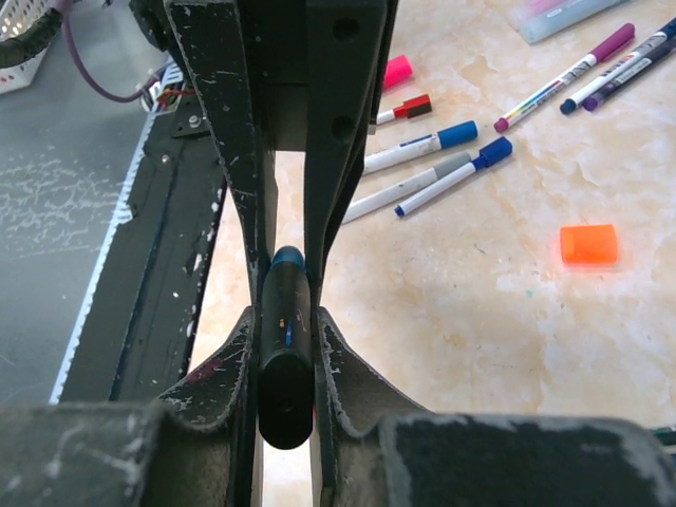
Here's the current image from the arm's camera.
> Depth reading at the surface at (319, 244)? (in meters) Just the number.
0.173
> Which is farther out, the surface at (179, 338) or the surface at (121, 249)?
surface at (121, 249)
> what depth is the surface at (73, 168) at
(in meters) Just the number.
0.530
